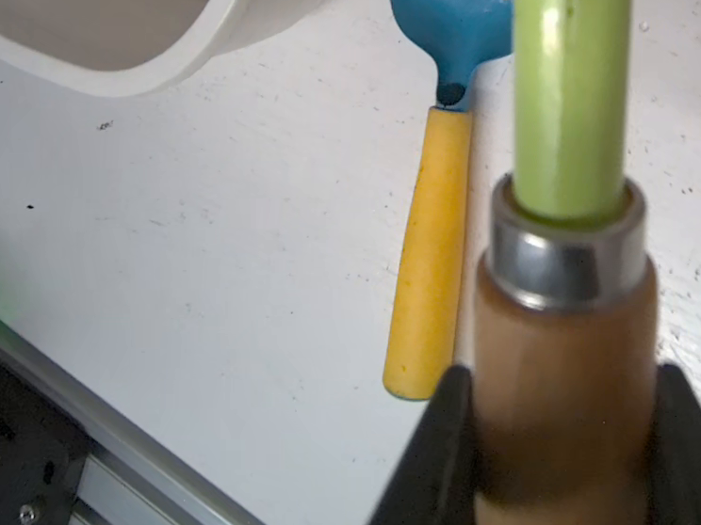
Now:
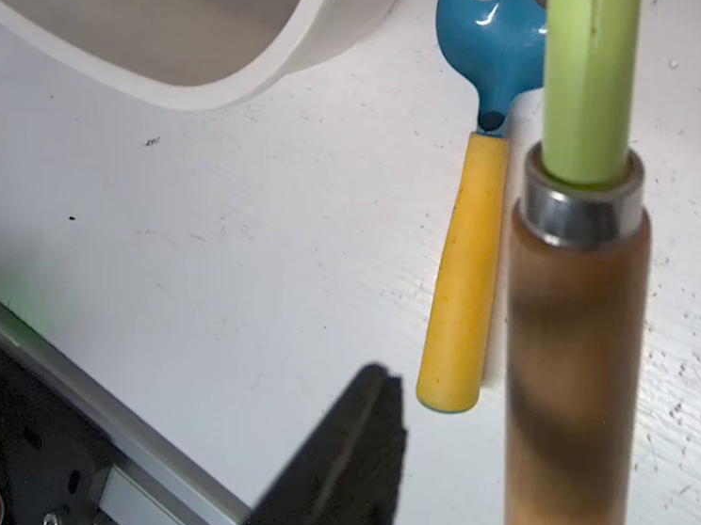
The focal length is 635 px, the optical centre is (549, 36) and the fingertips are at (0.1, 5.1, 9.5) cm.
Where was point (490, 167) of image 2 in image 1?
[452, 144]
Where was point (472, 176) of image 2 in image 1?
[433, 153]
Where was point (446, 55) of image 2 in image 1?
[401, 26]
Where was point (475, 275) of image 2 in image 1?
[438, 259]
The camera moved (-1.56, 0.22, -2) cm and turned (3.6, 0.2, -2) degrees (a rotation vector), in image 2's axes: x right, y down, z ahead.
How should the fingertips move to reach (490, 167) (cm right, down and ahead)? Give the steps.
Match in image 1: (452, 144)
Lens distortion: small
Corrected for the turn = (452, 144) rotated by (-3.6, -0.2, 2) degrees = (444, 182)
Parallax in x = 444 - 490 = -46 px
Pixels from centre = 444 - 549 = -105 px
Depth = (focal length * move right - pixels from centre * move ahead) / parallax = (635 * (-1.56) - (-105) * (-2)) / (-46) = (-990.6 - 210) / (-46) = -1200.6 / (-46) = 26.1 cm
Right of the camera: about -2.4 cm
Down from the camera: about 5.0 cm
Offset = (right, down, depth) - fingertips = (-2.4, 5.0, 26.1) - (0.1, 5.1, 9.5) = (-2.5, -0.1, 16.6) cm
If I closed now, would that point be between the fingertips? no
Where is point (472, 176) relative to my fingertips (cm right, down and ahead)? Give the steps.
Match in image 1: (433, 153)
Lens distortion: small
Corrected for the turn = (433, 153) rotated by (-3.6, -0.2, 2) degrees = (424, 191)
Parallax in x = 424 - 472 = -48 px
Pixels from centre = 424 - 549 = -125 px
Depth = (focal length * move right - pixels from centre * move ahead) / parallax = (635 * (-1.56) - (-125) * (-2)) / (-48) = (-990.6 - 250) / (-48) = -1240.6 / (-48) = 25.8 cm
Right of the camera: about -3.1 cm
Down from the camera: about 5.3 cm
Offset = (right, down, depth) - fingertips = (-3.1, 5.3, 25.8) - (0.1, 5.1, 9.5) = (-3.2, 0.2, 16.3) cm
If I closed now, would that point be between the fingertips? no
